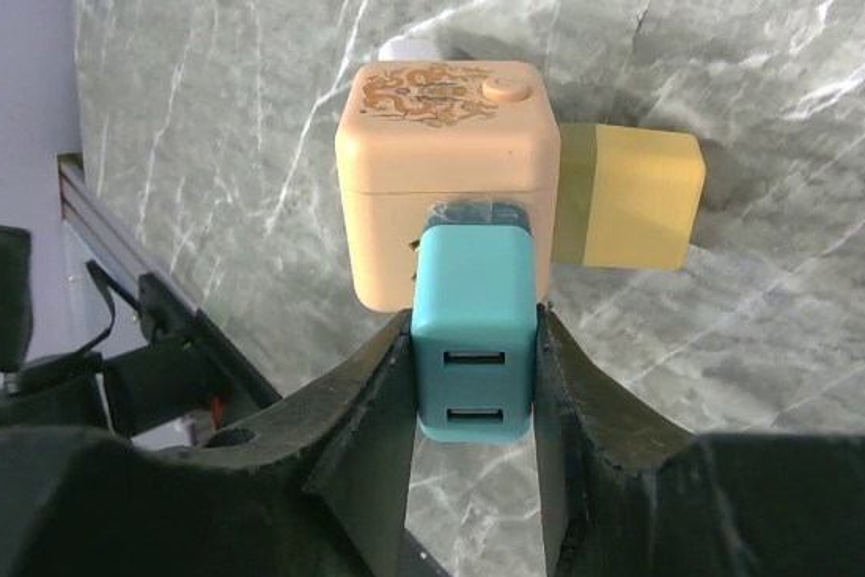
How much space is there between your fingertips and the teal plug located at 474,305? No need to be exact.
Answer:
0.02 m
